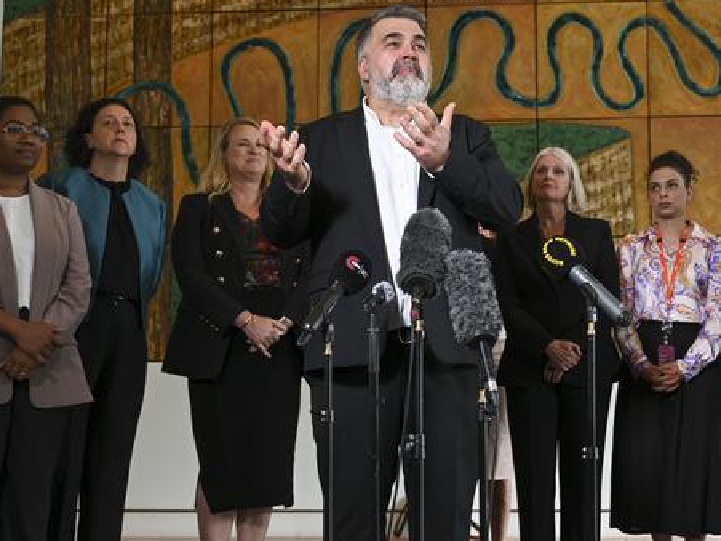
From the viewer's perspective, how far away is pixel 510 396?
207 inches

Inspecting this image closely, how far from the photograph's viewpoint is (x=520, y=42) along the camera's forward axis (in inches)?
327

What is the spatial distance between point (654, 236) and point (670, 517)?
109 centimetres

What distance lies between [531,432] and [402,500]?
3.04m

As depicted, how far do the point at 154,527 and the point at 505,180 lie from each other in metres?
5.32

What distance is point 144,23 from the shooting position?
8.49 m

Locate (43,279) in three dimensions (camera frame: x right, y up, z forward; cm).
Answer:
(-98, -3, 429)

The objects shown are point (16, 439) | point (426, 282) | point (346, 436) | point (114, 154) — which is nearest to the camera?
point (426, 282)

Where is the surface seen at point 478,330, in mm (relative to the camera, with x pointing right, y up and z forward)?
(248, -126, 2903)

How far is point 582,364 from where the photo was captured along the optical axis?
5.11 m

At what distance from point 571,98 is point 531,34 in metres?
0.46

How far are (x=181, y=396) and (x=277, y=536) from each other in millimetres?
1028

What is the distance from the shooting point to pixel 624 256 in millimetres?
5416

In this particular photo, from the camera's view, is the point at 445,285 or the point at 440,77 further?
the point at 440,77

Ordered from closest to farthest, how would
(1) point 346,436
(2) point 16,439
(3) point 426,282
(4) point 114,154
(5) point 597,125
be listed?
(3) point 426,282 < (1) point 346,436 < (2) point 16,439 < (4) point 114,154 < (5) point 597,125

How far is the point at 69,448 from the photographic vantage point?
14.8 feet

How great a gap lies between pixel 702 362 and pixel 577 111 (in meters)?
3.34

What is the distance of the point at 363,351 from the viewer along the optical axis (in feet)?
11.2

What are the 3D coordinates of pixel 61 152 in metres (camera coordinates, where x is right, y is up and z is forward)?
(-1.80, 0.71, 8.37)

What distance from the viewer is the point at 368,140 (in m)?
3.60

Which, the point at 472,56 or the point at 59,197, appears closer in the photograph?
the point at 59,197

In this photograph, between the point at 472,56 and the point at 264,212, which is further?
the point at 472,56

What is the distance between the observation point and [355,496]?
11.4 ft
